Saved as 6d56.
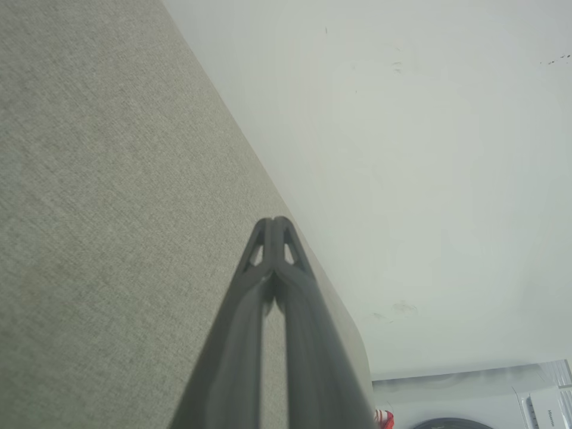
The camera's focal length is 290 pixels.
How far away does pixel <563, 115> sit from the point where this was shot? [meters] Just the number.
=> 0.532
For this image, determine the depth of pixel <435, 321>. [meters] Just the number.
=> 0.969
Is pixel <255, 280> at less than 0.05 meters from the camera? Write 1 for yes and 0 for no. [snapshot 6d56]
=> 0
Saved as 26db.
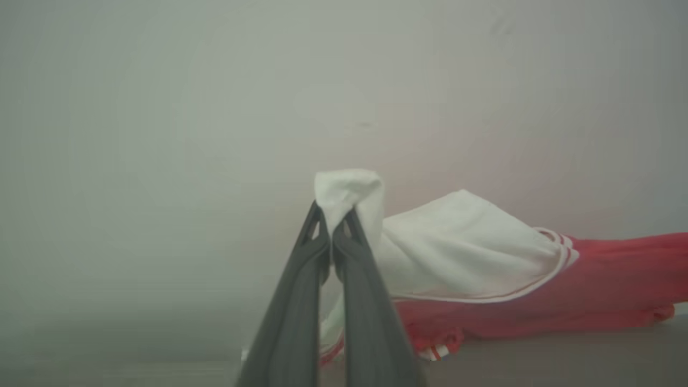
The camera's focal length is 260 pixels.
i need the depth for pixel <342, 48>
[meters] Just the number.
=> 0.278
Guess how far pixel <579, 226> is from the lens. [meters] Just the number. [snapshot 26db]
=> 0.323
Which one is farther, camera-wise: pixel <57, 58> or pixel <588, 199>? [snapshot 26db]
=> pixel <588, 199>
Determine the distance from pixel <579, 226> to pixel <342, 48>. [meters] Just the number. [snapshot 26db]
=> 0.361
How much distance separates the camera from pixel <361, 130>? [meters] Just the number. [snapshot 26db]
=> 0.258
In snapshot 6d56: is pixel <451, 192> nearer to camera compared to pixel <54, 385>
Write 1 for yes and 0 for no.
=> 0
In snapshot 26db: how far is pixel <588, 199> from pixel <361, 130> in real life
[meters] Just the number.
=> 0.288
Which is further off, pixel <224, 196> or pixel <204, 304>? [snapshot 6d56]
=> pixel <224, 196>
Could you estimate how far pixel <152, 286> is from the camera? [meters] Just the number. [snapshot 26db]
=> 0.354
